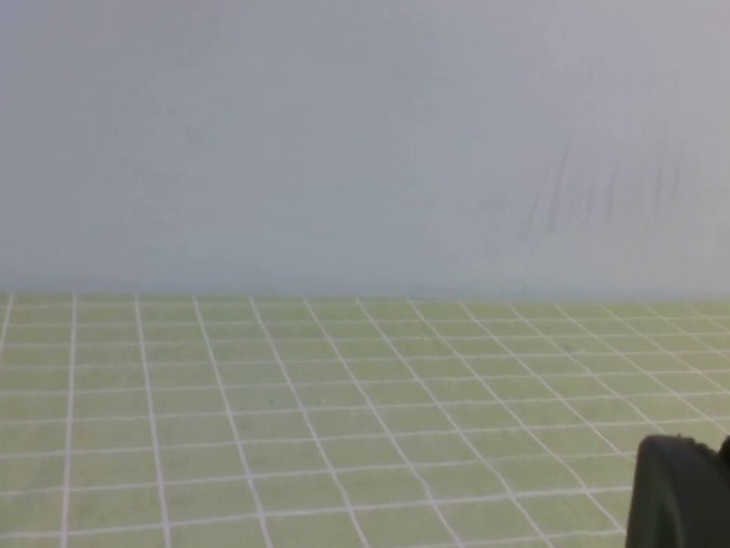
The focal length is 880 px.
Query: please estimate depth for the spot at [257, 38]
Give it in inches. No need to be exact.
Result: 27
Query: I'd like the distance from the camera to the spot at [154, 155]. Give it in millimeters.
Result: 702
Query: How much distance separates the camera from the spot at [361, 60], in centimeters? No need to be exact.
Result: 72
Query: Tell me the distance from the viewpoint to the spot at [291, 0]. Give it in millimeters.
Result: 687
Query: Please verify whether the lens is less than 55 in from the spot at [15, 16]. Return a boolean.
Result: true
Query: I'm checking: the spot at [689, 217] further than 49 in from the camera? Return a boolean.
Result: false
